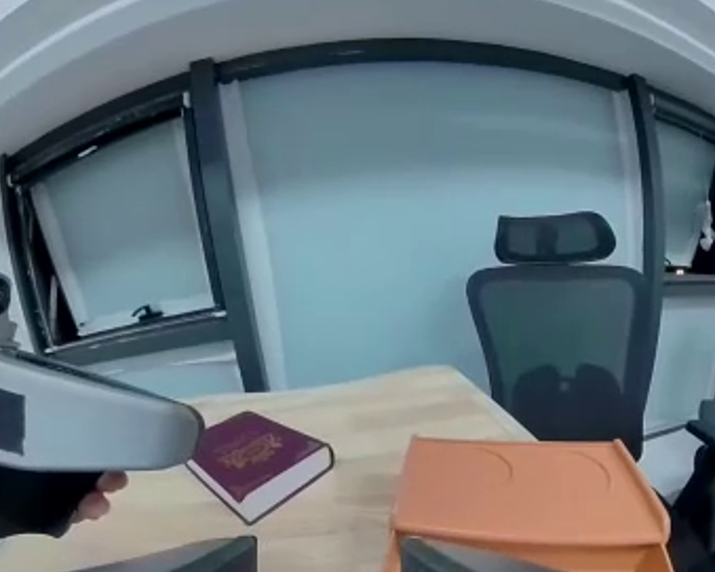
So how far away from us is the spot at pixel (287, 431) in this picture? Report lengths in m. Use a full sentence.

Measured from the camera, the spot at pixel (287, 431) is 0.448 meters away.

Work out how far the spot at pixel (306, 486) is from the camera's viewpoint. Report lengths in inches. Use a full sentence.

Relative to the camera, the spot at pixel (306, 486) sits at a depth of 14.6 inches.

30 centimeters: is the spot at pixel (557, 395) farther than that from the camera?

yes

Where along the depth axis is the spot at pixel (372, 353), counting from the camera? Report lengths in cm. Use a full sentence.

The camera sees the spot at pixel (372, 353) at a depth of 116.8 centimeters.

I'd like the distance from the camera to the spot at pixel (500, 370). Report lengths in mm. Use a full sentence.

The distance from the camera to the spot at pixel (500, 370) is 809 millimeters.

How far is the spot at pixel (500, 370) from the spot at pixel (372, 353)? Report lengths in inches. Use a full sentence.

The real-world distance between the spot at pixel (500, 370) and the spot at pixel (372, 353) is approximately 19.3 inches.

